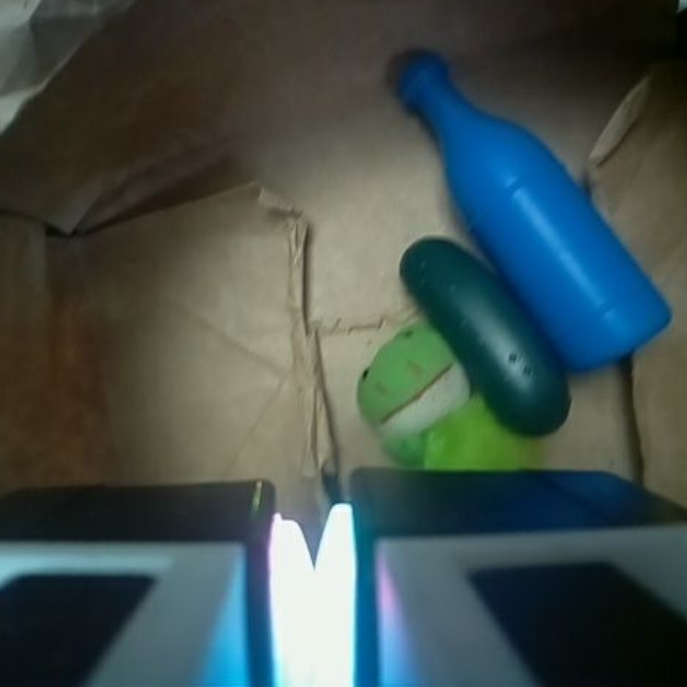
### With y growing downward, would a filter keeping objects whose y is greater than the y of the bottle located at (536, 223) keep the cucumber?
Yes

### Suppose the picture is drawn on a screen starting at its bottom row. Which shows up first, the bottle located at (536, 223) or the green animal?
The green animal

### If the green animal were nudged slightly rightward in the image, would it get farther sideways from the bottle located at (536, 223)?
No

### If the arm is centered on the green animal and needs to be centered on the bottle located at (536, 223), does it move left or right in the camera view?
Right

